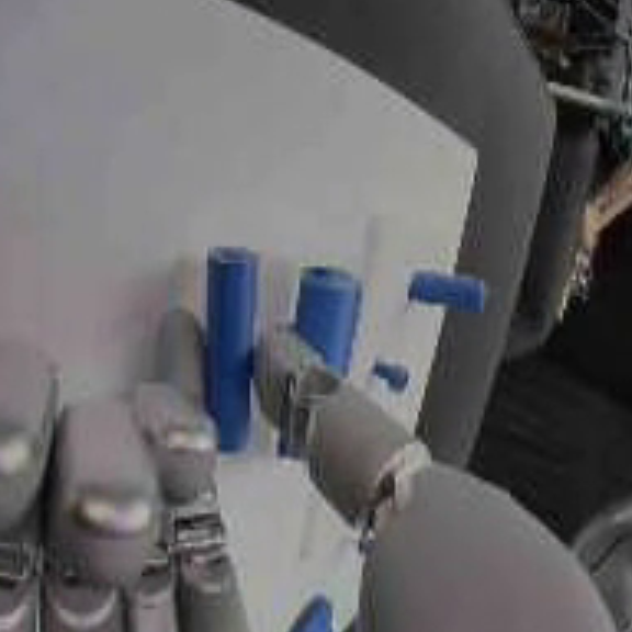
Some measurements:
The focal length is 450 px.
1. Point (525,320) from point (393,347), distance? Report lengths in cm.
about 125.0 cm
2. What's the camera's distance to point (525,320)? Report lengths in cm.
about 136.5 cm
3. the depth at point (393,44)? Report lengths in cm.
about 20.7 cm
